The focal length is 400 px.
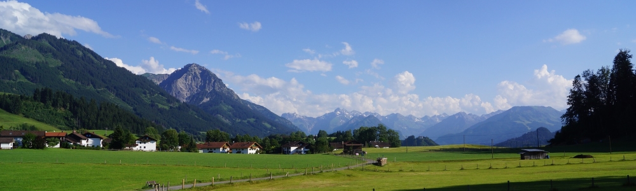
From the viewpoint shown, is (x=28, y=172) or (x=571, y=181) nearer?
(x=571, y=181)

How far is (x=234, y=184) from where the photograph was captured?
4406 cm

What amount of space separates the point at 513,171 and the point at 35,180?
2368 inches

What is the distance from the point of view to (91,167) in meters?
61.8

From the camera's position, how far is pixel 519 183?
125ft

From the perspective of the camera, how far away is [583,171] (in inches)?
1955

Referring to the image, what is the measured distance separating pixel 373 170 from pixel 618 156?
153 feet

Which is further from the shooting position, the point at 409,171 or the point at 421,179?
the point at 409,171

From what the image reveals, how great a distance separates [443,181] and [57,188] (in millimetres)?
40131

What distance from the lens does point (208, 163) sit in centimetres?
7812

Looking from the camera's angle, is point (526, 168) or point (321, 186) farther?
point (526, 168)

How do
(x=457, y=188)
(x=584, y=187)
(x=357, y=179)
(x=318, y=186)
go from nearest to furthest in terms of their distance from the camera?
(x=584, y=187) < (x=457, y=188) < (x=318, y=186) < (x=357, y=179)

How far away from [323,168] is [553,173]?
114 feet

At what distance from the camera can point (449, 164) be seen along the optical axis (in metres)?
79.1

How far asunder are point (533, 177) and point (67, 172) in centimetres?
5765

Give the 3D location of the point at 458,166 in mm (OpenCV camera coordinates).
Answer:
(25802, 12988, 72875)

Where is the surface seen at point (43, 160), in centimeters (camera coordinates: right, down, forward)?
(-4953, 1177, 7181)

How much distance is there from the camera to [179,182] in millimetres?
45344

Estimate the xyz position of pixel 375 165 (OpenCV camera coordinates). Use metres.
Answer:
(11.44, 13.96, 79.06)

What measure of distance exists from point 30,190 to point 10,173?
17443mm

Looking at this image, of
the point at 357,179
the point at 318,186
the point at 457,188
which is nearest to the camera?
the point at 457,188

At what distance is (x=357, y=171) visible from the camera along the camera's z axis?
65625mm

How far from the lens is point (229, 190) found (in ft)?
133
